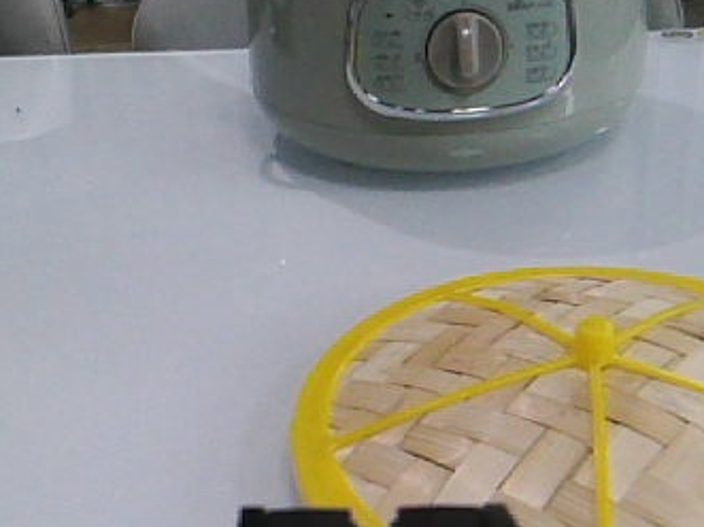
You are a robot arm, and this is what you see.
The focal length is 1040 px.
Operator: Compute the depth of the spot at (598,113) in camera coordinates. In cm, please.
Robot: 59.4
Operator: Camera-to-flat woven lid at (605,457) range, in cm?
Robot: 33.1
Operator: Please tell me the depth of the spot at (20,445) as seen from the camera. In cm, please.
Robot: 40.5
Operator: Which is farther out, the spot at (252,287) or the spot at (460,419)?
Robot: spot at (252,287)
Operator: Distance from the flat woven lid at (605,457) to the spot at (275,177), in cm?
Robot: 34.0
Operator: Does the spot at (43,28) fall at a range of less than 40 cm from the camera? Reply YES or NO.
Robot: NO
